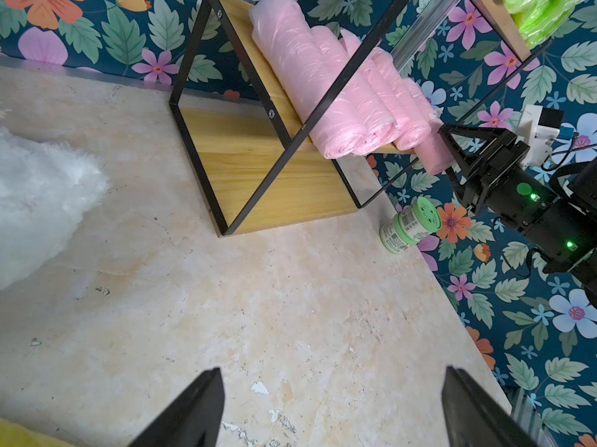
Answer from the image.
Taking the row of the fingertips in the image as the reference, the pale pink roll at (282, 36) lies above it.
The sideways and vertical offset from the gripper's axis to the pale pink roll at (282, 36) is 0.053 m to the left and 0.109 m up.
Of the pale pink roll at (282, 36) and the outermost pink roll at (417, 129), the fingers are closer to the pale pink roll.
